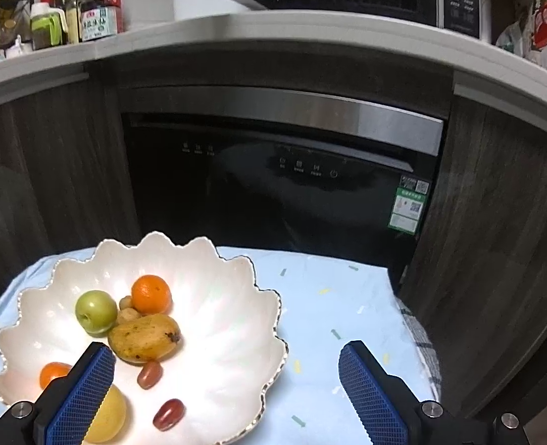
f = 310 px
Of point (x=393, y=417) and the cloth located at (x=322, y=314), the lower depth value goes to point (x=393, y=417).
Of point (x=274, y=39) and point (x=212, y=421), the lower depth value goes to point (x=212, y=421).
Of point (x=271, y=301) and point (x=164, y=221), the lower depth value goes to point (x=271, y=301).
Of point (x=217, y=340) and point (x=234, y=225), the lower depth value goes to point (x=217, y=340).
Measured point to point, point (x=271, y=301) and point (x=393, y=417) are 21.9 centimeters apart.
